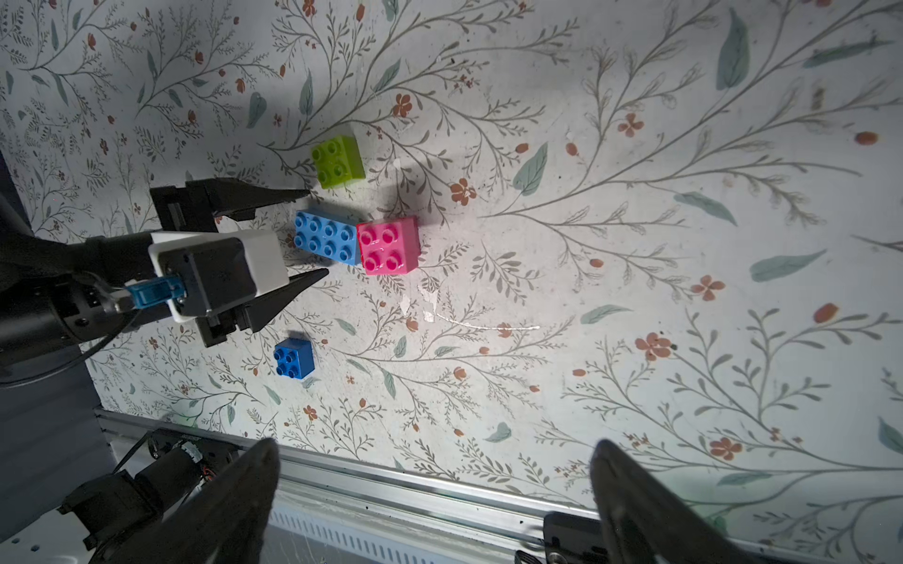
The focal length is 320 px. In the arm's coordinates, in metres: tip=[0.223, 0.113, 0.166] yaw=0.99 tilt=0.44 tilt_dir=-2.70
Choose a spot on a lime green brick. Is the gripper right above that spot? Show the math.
Lime green brick: pixel (336, 157)
Where the gripper would land: (519, 298)
Error right in the image ≈ -0.143 m
Error up in the image ≈ 0.096 m
Image right, in the arm's axes = (cos(yaw), sin(yaw)) = (cos(0.99), sin(0.99)) = (0.549, 0.836)
Image up, in the arm's axes = (-sin(yaw), cos(yaw)) = (-0.836, 0.549)
Move = error right * image right + error up * image up = -0.143 * (0.549, 0.836) + 0.096 * (-0.836, 0.549) = (-0.159, -0.067) m
Goal = tip + move = (0.223, 0.113) + (-0.159, -0.067) = (0.064, 0.046) m
Length of the move = sqrt((-0.159)^2 + (-0.067)^2) = 0.173 m
Lined up (within 0.02 m)? 0.173 >= 0.02, so no
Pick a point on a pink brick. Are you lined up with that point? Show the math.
Pink brick: pixel (390, 241)
Where the gripper would land: (519, 298)
Error right in the image ≈ -0.077 m
Error up in the image ≈ 0.043 m
Image right, in the arm's axes = (cos(yaw), sin(yaw)) = (cos(0.99), sin(0.99)) = (0.549, 0.836)
Image up, in the arm's axes = (-sin(yaw), cos(yaw)) = (-0.836, 0.549)
Move = error right * image right + error up * image up = -0.077 * (0.549, 0.836) + 0.043 * (-0.836, 0.549) = (-0.078, -0.041) m
Goal = tip + move = (0.223, 0.113) + (-0.078, -0.041) = (0.145, 0.072) m
Length of the move = sqrt((-0.078)^2 + (-0.041)^2) = 0.088 m
Lined up (within 0.02 m)? 0.088 >= 0.02, so no
